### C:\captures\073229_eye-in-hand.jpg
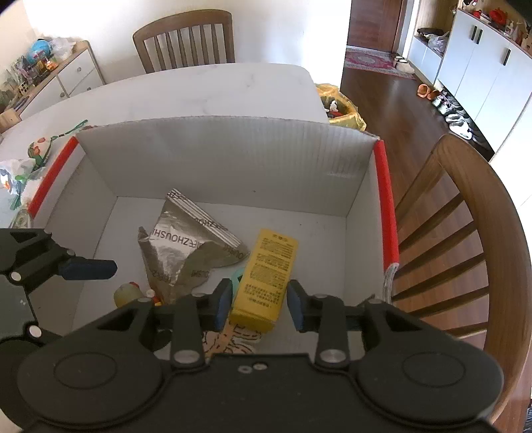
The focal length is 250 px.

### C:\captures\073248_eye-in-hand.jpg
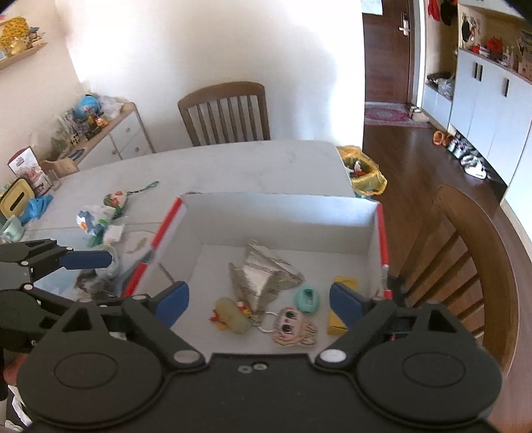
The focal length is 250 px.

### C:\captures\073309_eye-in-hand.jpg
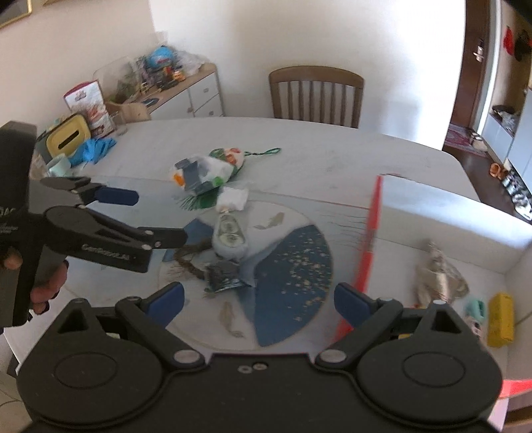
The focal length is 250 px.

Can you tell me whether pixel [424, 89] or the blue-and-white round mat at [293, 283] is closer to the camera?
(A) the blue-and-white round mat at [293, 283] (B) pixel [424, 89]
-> A
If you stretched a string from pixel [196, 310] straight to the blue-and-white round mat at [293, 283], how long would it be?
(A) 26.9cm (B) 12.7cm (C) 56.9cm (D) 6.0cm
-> B
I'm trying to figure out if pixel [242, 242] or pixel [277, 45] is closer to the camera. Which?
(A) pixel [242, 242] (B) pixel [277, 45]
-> A
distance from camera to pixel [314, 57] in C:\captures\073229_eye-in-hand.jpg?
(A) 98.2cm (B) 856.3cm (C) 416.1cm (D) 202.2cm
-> A
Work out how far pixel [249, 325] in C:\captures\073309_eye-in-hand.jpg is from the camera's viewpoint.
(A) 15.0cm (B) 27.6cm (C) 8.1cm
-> B
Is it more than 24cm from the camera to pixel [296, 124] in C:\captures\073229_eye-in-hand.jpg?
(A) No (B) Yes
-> A
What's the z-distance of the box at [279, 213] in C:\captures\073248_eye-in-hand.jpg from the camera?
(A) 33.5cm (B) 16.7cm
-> A
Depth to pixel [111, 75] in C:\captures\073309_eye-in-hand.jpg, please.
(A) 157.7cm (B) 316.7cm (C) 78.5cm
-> C
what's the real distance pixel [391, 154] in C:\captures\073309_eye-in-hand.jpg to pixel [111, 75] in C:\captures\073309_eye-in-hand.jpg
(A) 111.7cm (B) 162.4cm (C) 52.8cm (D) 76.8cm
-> A
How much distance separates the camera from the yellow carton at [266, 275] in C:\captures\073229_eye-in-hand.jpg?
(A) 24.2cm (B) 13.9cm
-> B
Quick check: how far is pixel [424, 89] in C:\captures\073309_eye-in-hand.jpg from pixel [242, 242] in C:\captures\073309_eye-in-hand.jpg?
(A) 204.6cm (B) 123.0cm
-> B
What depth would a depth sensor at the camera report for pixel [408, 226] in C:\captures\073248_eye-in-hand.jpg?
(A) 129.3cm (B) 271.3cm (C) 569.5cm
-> A
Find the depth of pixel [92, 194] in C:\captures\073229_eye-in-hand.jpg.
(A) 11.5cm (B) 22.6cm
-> B
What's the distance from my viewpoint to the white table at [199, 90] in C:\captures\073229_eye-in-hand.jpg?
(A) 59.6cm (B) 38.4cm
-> B
